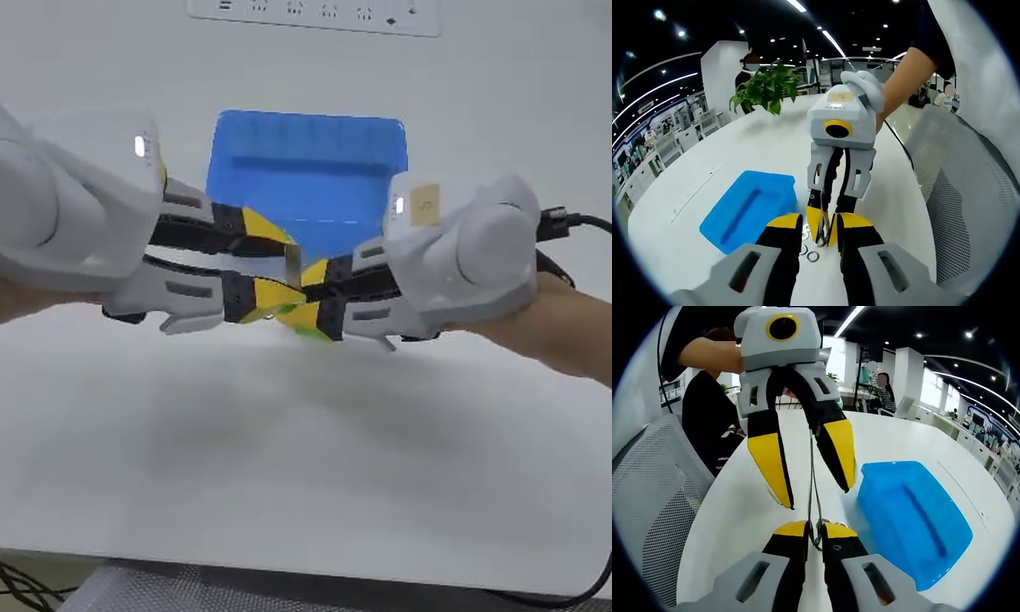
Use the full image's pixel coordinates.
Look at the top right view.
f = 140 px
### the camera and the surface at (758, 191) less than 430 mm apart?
yes

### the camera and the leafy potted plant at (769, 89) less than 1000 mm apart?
yes

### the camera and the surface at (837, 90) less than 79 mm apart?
no

